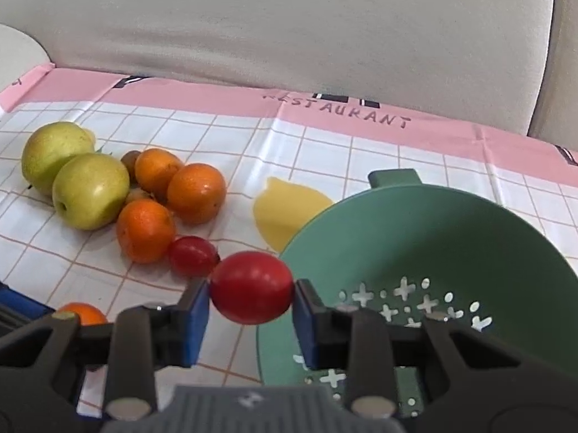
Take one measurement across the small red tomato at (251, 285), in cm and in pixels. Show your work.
True size ≈ 2.6 cm
Edges: (251, 251), (251, 324)
Size in pixels = 324 − 251 = 73 px
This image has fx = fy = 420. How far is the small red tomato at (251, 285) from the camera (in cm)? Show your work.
Distance = focal length × true size ÷ size in pixels = 420 × 2.6 ÷ 73 = 15.0 cm
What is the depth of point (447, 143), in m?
0.424
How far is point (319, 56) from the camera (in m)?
0.512
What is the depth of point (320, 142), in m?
0.417
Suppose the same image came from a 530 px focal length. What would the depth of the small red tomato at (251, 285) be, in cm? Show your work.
Distance = focal length × true size ÷ size in pixels = 530 × 2.6 ÷ 73 = 18.9 cm
